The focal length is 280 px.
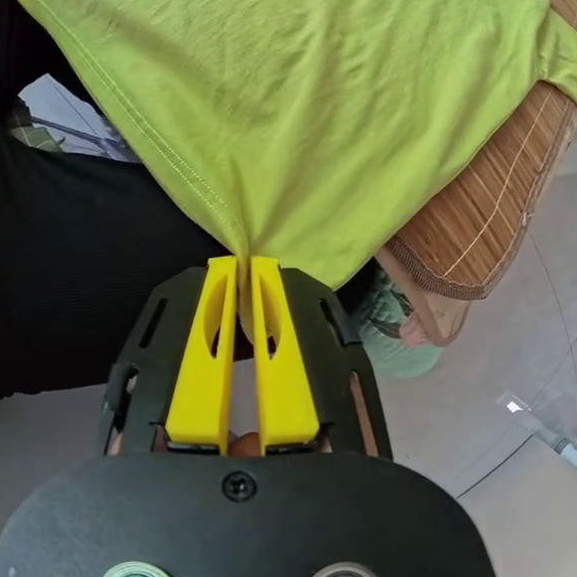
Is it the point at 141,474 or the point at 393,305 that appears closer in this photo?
the point at 141,474

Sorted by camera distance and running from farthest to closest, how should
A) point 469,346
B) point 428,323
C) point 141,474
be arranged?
point 469,346 > point 428,323 > point 141,474

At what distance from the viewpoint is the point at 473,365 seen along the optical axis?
3.415 feet

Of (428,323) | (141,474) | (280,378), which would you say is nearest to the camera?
(141,474)

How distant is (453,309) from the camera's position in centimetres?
29.4

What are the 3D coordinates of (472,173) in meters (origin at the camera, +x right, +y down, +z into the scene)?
(0.186, -0.108, 0.233)

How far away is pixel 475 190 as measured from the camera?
234 millimetres

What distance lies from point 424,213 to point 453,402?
118.5cm

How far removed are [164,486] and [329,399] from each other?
45 mm

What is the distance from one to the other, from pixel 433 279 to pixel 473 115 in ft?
0.578

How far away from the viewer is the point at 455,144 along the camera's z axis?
220 mm

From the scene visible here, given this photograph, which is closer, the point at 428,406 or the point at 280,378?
the point at 280,378

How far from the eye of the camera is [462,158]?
222mm

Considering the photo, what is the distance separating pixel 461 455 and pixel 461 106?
1.566 metres

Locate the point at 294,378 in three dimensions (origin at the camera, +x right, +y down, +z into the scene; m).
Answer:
(0.002, 0.024, 0.074)

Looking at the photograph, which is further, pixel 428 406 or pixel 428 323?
pixel 428 406

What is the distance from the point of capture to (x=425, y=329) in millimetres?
321

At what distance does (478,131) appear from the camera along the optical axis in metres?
0.225

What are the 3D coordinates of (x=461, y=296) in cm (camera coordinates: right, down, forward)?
(17.1, 0.9, 25.2)

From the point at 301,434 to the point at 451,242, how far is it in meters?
0.241

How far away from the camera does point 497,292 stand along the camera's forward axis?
0.979 meters

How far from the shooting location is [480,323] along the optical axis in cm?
100.3
